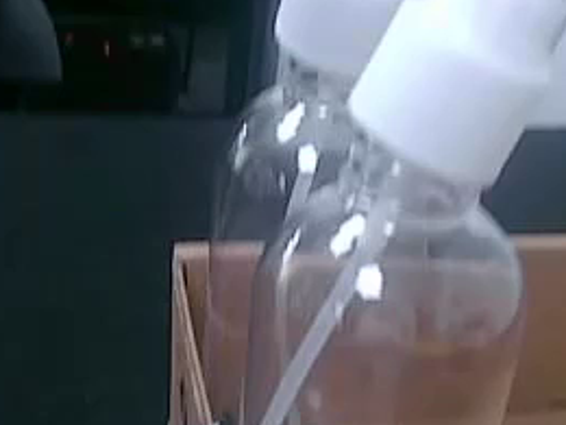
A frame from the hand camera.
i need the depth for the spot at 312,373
0.152m

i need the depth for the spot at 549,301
0.258m

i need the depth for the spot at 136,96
1.701m

